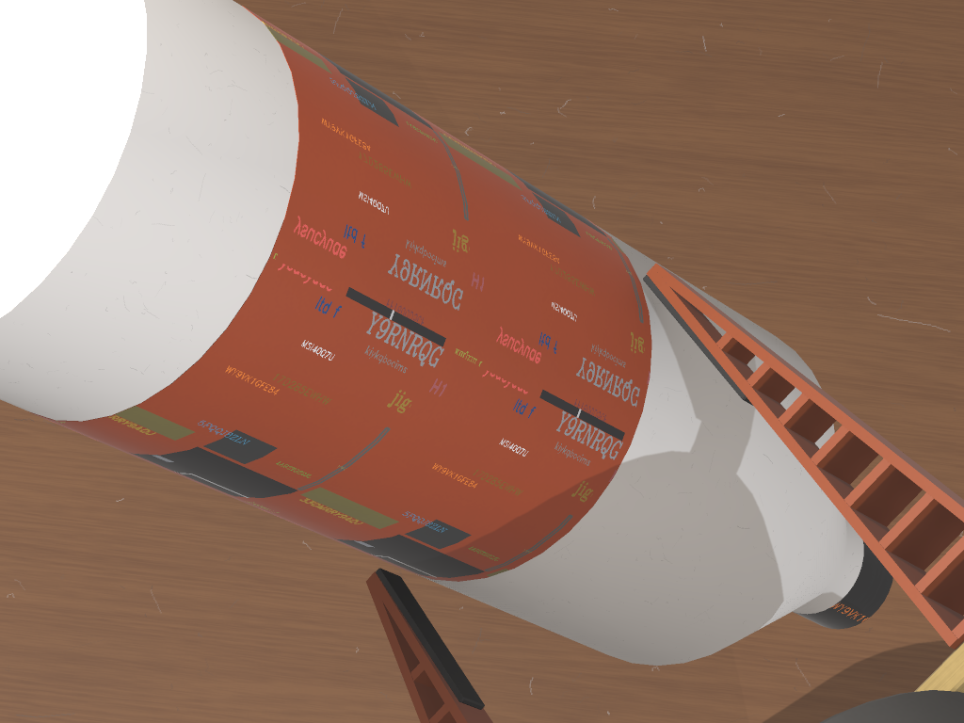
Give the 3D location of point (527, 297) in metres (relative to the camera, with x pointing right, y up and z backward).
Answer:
(0.009, 0.013, -0.544)

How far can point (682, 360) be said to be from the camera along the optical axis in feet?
1.926

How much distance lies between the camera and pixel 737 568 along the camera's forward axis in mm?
613

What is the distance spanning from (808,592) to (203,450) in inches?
7.77

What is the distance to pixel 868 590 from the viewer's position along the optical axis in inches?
27.54

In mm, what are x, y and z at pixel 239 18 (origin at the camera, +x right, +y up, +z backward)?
(-45, 64, -500)

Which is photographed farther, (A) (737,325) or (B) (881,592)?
(B) (881,592)

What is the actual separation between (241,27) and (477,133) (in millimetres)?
459

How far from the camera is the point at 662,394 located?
0.579 metres

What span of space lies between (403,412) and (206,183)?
0.242 feet

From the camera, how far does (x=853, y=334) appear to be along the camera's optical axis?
0.899 metres

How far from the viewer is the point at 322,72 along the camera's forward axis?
51.5cm

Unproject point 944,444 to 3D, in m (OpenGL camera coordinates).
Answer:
(0.149, -0.027, -0.870)

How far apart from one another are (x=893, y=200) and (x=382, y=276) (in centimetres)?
45.8

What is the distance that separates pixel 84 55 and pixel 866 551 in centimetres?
29.7

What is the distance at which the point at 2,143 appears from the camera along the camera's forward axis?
0.482 metres

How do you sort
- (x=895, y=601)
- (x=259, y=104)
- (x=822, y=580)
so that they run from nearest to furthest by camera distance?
(x=259, y=104) < (x=822, y=580) < (x=895, y=601)

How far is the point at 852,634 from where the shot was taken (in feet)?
2.701

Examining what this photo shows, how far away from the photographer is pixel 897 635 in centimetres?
82.3

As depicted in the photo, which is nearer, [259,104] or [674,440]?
[259,104]

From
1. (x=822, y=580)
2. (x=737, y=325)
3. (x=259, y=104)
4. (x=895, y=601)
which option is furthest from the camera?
(x=895, y=601)

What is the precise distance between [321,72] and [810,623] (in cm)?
36.4
